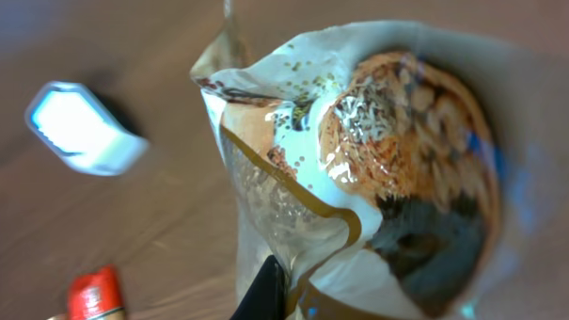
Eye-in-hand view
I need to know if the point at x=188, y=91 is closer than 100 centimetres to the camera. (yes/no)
yes

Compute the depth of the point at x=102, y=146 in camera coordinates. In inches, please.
18.6 inches

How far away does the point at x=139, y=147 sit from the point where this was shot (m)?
0.512 metres

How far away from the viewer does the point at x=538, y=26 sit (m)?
0.339 metres

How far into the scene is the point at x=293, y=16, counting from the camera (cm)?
45.4 centimetres

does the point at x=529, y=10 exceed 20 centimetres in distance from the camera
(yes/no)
yes

